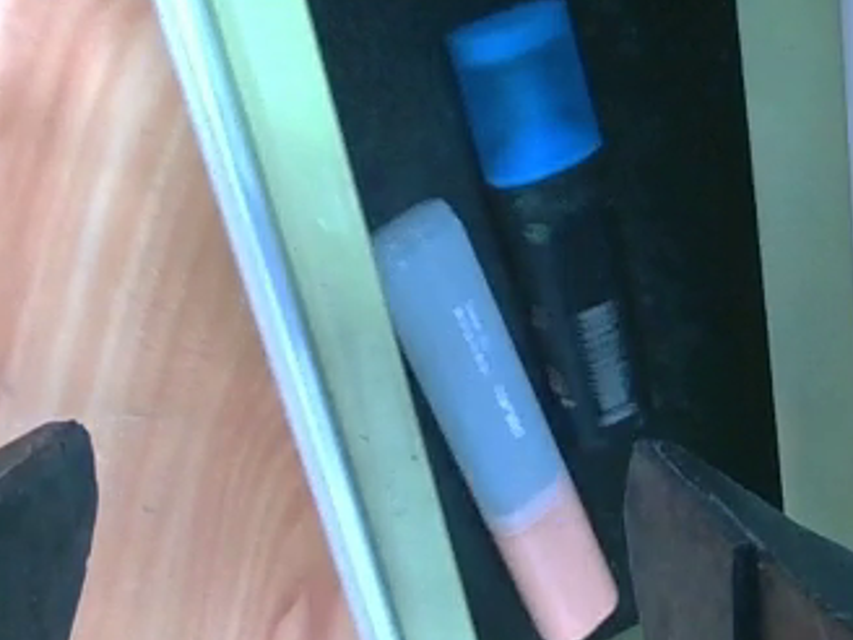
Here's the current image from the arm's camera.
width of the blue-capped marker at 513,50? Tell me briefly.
Probably around 2.2 cm.
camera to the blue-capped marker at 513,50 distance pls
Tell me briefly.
Roughly 22.3 cm.
